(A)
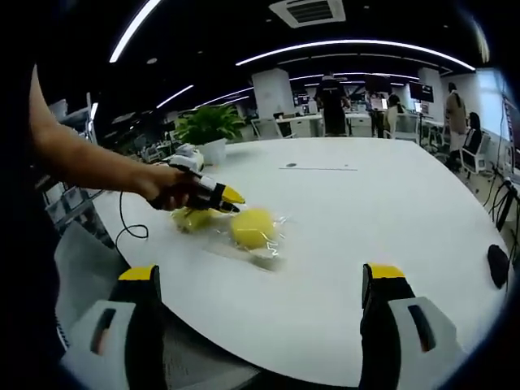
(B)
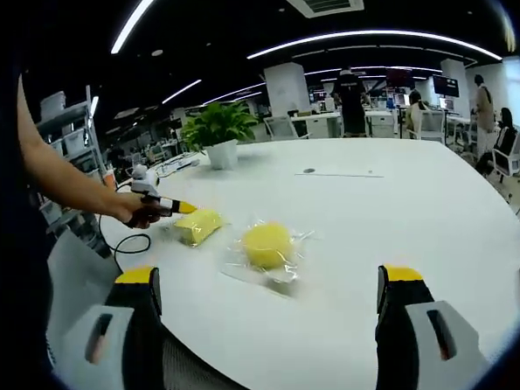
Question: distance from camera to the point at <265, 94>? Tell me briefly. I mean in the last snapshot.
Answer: The depth is 509.2 cm.

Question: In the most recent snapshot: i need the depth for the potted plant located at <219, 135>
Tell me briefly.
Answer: About 79.6 cm from the camera.

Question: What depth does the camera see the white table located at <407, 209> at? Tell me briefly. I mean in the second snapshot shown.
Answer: That's 30.3 cm.

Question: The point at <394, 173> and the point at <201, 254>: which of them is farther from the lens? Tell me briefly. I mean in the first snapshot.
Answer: The point at <394, 173> is the more distant one.

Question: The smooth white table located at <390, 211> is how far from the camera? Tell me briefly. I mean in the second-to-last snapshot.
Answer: It's roughly 29.1 cm from the lens.

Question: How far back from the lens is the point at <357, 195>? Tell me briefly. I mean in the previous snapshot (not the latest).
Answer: It's 37.7 cm away.

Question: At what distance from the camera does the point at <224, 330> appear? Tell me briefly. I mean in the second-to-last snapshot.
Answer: Roughly 15.8 cm.

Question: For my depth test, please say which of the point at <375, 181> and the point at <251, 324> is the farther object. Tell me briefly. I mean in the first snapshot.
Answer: the point at <375, 181>

